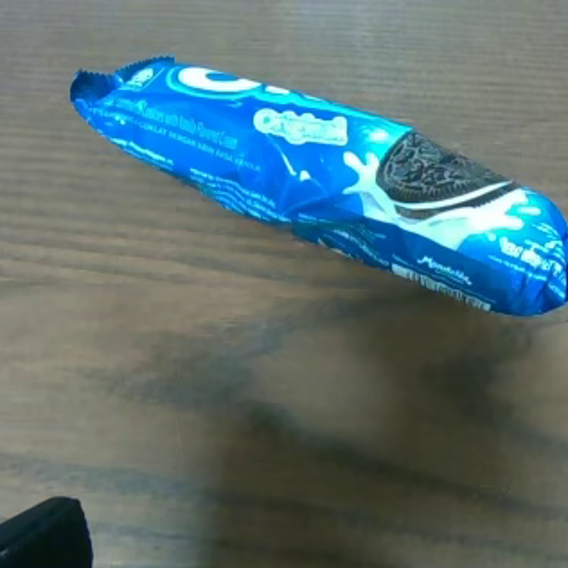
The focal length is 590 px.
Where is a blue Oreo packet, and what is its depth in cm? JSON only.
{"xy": [320, 186], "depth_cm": 19.4}
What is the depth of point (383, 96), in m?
0.249
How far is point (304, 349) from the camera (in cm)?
21.0
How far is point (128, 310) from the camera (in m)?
0.215
